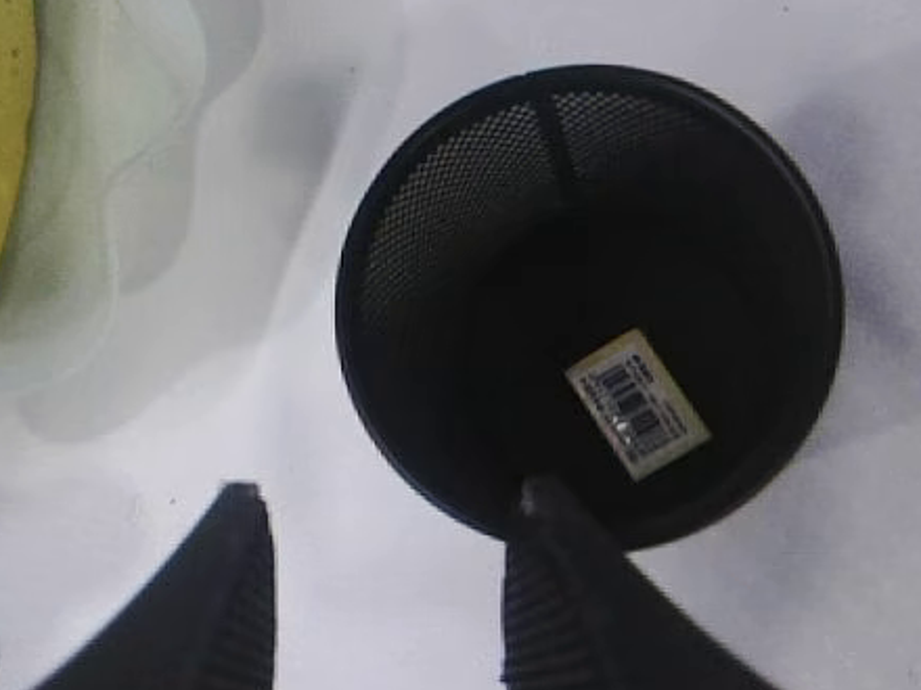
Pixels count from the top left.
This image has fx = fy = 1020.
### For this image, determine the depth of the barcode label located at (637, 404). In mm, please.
256 mm

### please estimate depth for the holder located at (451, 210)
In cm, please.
21.3 cm

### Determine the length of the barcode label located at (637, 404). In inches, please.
1.3 in

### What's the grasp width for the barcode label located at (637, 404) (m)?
0.022 m

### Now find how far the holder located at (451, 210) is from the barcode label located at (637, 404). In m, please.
0.079 m

